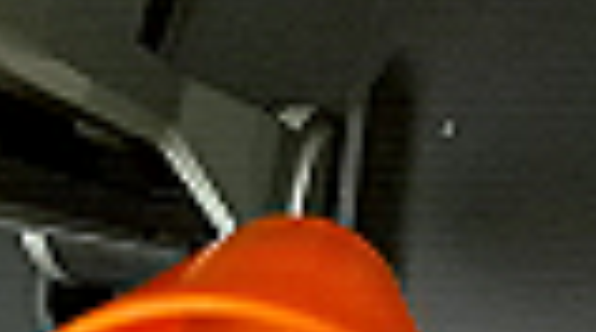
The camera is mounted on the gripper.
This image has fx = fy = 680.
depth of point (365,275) 14.7cm
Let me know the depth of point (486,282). 39.1cm
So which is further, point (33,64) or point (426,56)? point (426,56)
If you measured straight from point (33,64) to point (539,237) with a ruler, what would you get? 29.1cm
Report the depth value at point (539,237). 38.8cm
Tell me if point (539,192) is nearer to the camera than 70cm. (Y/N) Y
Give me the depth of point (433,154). 41.7cm
